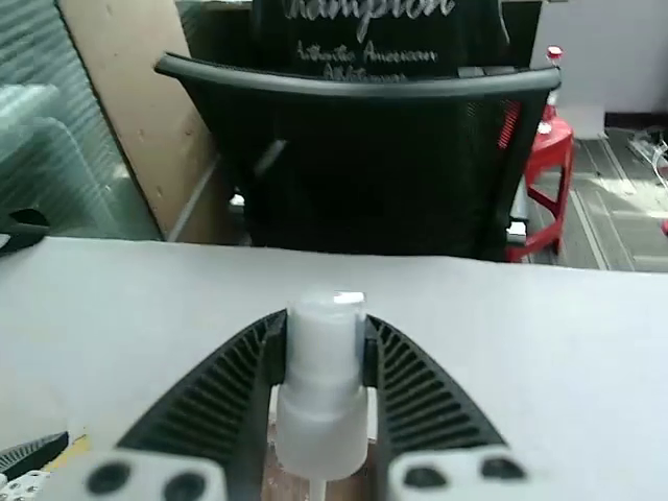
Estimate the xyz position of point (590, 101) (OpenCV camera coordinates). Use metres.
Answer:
(1.059, -0.640, 2.027)

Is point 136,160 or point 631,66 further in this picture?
point 631,66

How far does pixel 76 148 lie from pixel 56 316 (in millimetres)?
588

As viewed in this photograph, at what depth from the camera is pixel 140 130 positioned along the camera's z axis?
120.4 cm

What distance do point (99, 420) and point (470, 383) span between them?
36.2 centimetres

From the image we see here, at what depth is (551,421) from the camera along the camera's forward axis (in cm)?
43.4

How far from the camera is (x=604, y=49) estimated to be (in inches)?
74.31

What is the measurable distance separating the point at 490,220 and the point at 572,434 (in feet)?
1.132

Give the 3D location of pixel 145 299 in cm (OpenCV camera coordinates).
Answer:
(-23.7, 5.8, 56.6)

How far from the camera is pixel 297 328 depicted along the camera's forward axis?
125mm

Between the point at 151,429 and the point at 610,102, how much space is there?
236.0cm

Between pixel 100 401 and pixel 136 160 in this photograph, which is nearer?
pixel 100 401

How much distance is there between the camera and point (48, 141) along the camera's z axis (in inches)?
36.84

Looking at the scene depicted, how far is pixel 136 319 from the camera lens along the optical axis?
54.4cm

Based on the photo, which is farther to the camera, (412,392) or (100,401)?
(100,401)

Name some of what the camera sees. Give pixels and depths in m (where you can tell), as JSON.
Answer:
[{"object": "red stool", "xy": [543, 158]}, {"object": "black chair", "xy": [356, 158], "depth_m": 0.642}]

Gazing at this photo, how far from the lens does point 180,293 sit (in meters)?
0.569

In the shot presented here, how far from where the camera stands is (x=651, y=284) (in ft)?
1.777
